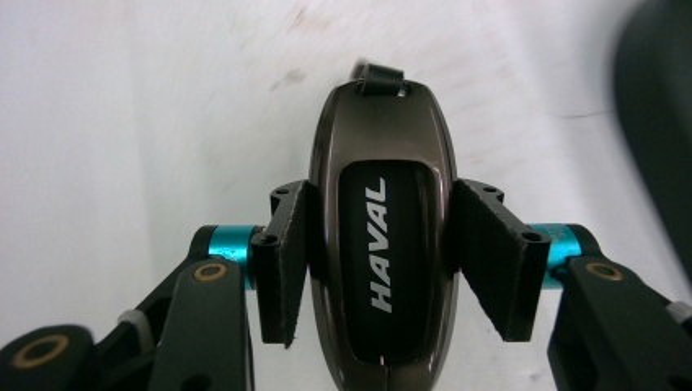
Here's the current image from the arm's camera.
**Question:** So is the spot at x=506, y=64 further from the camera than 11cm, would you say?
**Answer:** Yes.

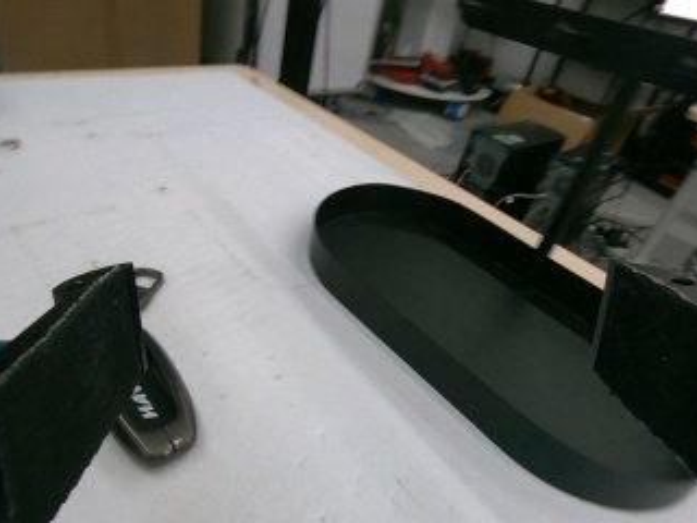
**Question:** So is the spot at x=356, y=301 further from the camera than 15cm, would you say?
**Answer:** Yes.

